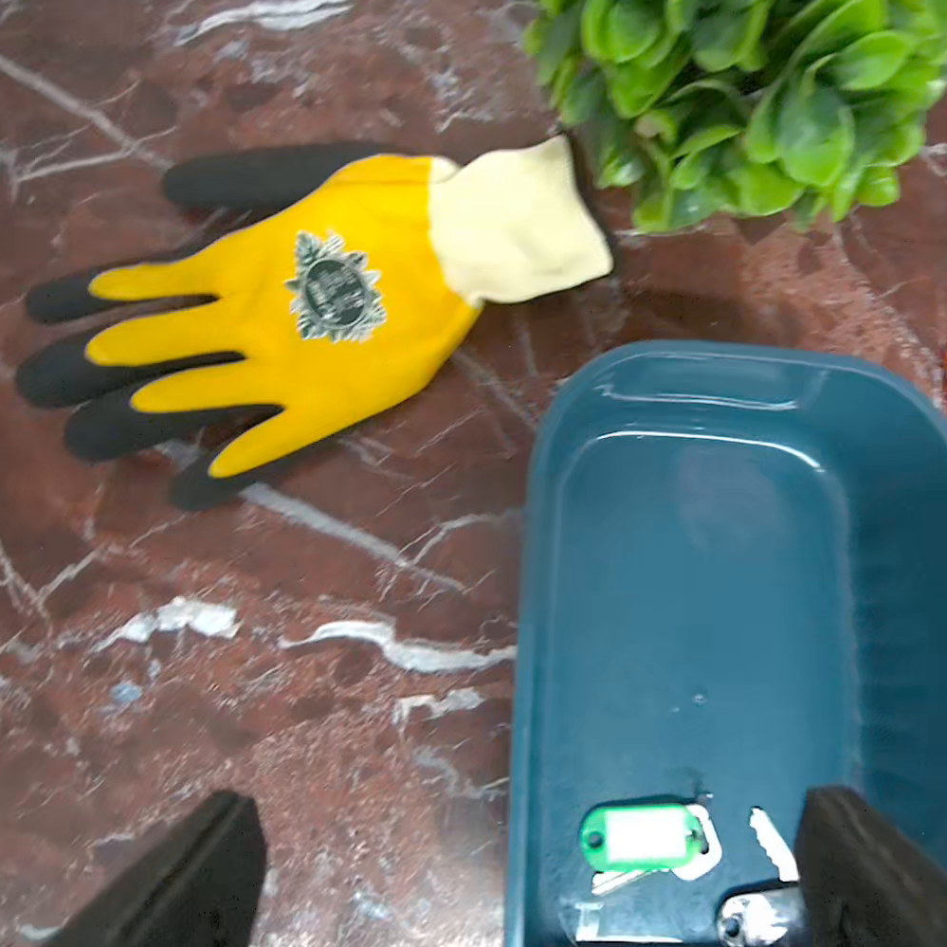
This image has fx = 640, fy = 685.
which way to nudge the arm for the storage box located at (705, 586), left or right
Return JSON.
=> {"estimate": "right"}
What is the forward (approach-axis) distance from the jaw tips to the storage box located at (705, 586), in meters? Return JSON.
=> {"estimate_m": 0.164}
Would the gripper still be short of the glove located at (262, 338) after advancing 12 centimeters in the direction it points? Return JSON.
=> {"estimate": true}
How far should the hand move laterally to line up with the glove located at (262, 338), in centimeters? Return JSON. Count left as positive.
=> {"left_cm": 10.8}
